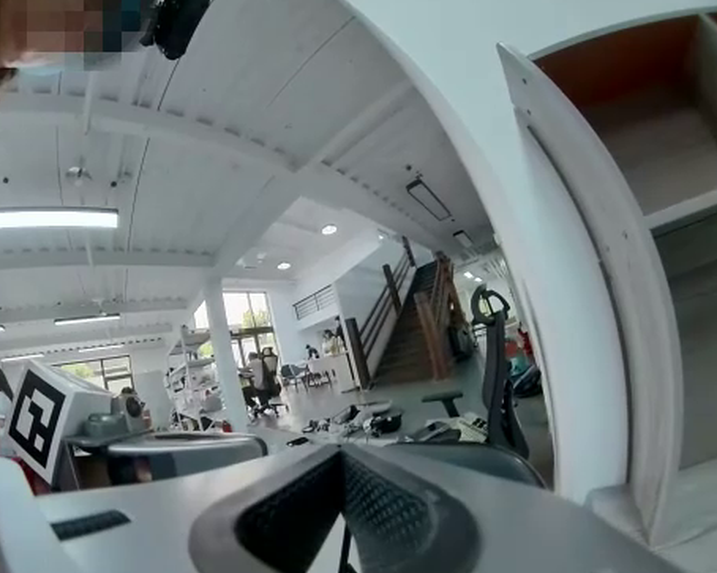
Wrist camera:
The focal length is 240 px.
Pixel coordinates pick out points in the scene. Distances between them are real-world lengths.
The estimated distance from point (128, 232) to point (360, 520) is 9.9ft.
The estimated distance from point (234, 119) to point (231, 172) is 1.8ft.
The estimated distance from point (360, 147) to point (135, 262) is 8.9ft.
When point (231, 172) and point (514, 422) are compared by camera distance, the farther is point (231, 172).
